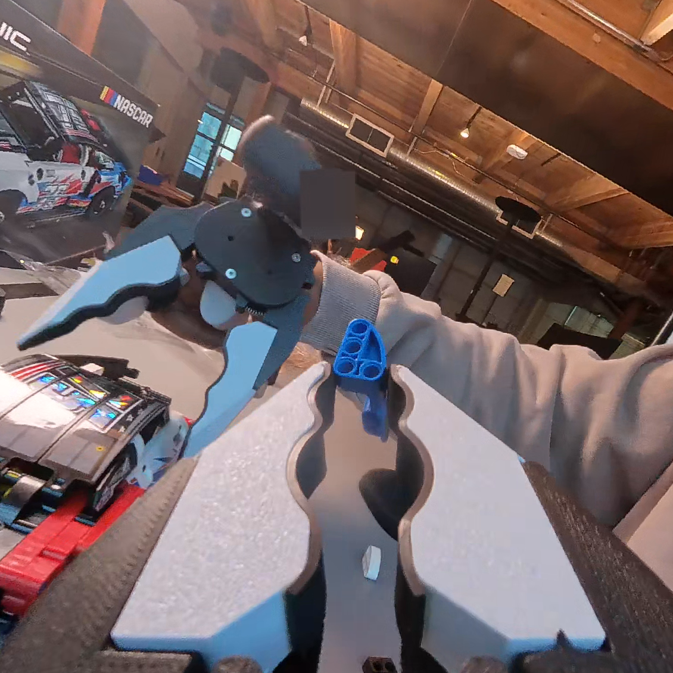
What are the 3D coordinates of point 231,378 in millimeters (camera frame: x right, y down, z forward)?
(-61, 29, 287)

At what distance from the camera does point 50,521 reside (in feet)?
0.613

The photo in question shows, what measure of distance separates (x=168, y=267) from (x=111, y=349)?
270mm

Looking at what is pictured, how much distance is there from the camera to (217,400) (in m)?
0.280

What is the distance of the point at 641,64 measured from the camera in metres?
3.753

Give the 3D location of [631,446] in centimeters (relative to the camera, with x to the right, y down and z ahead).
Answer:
(25.2, 9.7, 38.4)

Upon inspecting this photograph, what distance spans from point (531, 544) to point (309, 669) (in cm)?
19.9

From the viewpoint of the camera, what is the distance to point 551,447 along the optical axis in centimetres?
41.8

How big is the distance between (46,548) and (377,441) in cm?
48.9

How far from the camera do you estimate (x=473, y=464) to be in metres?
0.090

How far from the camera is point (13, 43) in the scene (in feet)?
1.777

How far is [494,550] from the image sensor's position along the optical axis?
0.070 m

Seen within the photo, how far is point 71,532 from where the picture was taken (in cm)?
18.5

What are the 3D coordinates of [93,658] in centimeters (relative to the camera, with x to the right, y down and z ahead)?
(-3.1, 4.2, 5.7)

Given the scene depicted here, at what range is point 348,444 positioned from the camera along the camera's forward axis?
56.2 centimetres
